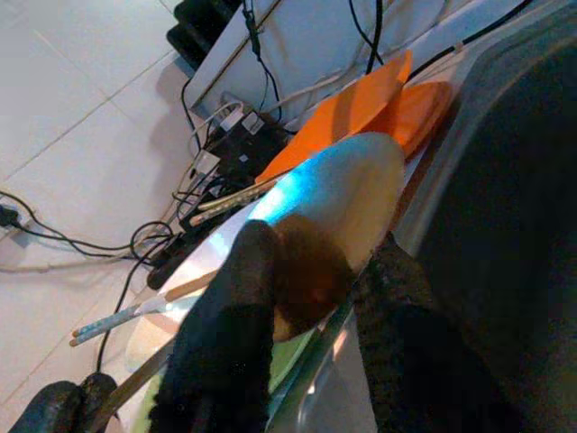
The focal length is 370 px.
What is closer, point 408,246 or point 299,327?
point 299,327

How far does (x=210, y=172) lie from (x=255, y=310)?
0.681 m

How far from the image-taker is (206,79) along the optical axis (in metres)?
0.755

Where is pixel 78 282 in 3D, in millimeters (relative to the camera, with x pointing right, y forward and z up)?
(-417, 714, -142)

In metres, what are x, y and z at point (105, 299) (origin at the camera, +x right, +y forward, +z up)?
(-0.373, 0.734, -0.181)

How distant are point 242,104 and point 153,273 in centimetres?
37.6

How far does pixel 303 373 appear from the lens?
211 millimetres

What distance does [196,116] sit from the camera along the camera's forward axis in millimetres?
878

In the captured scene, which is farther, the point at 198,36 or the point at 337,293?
the point at 198,36

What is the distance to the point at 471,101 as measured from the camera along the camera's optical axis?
1.046ft

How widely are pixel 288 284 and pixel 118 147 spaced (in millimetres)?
805

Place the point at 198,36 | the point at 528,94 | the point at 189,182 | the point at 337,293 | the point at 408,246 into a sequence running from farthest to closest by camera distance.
the point at 189,182 → the point at 198,36 → the point at 528,94 → the point at 408,246 → the point at 337,293

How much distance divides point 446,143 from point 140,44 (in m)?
0.782

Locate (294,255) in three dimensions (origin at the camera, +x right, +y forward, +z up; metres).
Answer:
(0.001, 0.089, -0.011)

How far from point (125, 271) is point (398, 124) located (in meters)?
0.656

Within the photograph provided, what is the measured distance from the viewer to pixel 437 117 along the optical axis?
30.8cm

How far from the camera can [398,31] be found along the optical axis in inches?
17.94

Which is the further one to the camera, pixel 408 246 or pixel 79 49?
pixel 79 49

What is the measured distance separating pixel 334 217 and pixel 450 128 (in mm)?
269

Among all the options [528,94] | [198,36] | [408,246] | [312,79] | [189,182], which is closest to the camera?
[408,246]

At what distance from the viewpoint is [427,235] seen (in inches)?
9.64

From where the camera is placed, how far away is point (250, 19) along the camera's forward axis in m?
0.523

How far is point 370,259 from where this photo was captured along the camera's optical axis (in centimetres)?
8.3
